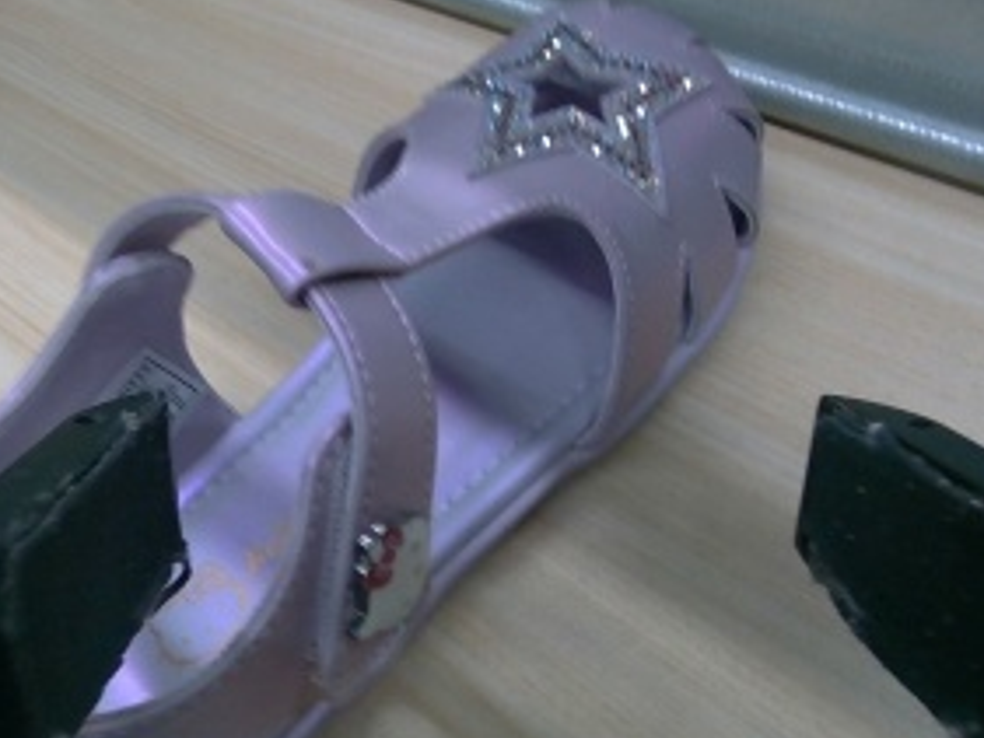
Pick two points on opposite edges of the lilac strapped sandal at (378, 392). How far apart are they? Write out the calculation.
Physical size ≈ 7.5 cm
Endpoints: (187, 197), (507, 525)
Size in the image = √((507 − 187)² + (525 − 197)²) = 458 px
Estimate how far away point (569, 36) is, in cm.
13.9
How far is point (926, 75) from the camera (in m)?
0.17
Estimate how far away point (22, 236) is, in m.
0.20
